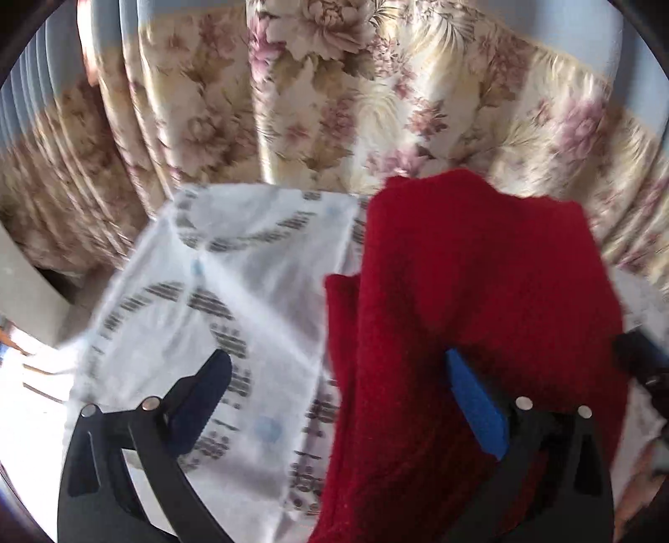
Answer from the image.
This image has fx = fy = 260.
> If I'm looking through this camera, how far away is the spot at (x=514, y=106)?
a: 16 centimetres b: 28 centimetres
b
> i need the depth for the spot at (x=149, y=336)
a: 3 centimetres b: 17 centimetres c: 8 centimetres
b
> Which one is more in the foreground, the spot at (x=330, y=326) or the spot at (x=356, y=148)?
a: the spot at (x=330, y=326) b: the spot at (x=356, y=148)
a
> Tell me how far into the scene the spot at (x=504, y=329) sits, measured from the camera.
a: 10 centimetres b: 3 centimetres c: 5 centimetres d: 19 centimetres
a
